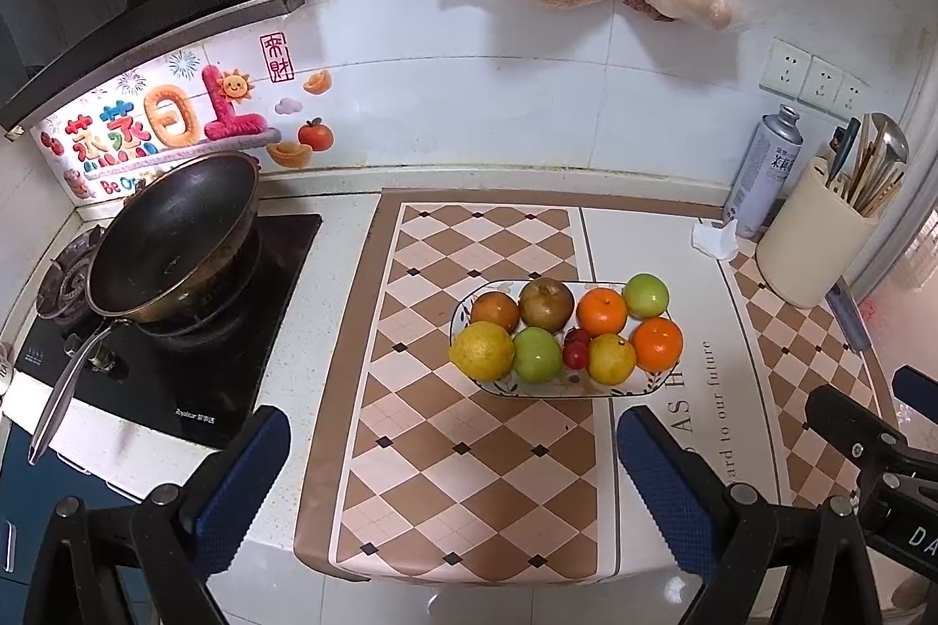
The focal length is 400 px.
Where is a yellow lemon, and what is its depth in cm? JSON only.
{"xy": [482, 350], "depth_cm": 39.0}
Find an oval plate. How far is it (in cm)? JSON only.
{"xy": [652, 382], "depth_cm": 41.1}
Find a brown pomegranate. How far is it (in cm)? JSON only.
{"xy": [546, 304], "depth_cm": 43.7}
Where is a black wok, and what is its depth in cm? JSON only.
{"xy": [176, 239], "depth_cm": 53.7}
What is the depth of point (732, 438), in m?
0.38
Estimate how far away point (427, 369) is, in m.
0.47
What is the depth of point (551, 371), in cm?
41.0
